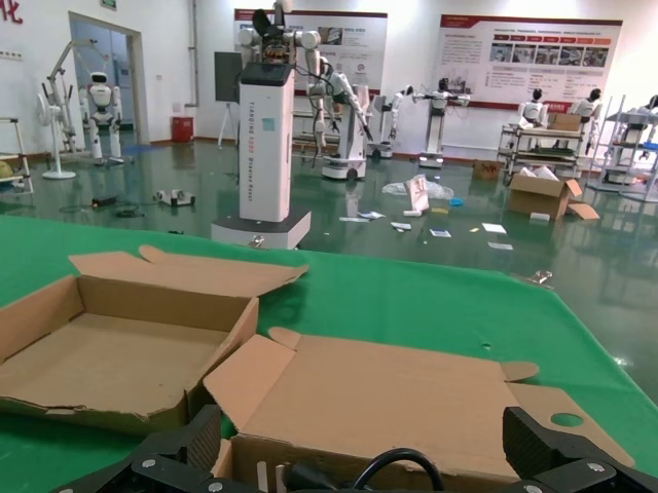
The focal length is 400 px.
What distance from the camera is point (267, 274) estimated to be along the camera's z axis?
0.654 meters

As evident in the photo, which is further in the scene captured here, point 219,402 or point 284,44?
point 284,44

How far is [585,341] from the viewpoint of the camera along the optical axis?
0.542 metres

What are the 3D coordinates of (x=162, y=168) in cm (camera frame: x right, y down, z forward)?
(-228.4, -108.5, 544.7)

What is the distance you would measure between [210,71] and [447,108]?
4005 millimetres

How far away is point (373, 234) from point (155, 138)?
4.665 metres

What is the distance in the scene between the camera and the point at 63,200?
3.780 meters

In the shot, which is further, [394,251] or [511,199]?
[511,199]

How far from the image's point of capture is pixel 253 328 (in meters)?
0.475

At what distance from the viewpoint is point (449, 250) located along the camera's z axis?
127.37 inches

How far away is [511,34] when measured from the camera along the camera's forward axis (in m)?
6.057

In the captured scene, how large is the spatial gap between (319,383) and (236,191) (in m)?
4.349

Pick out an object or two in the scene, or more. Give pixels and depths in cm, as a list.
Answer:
- doorway (122, 65): 595.4 cm

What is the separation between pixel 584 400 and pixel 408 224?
11.317 ft

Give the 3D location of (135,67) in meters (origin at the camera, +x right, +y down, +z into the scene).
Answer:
(-2.945, -2.730, 5.991)

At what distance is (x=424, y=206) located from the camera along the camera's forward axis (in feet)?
14.129

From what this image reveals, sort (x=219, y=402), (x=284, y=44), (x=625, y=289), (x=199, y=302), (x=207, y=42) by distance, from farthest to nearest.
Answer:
1. (x=207, y=42)
2. (x=625, y=289)
3. (x=284, y=44)
4. (x=199, y=302)
5. (x=219, y=402)

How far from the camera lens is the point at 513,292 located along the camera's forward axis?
681 mm
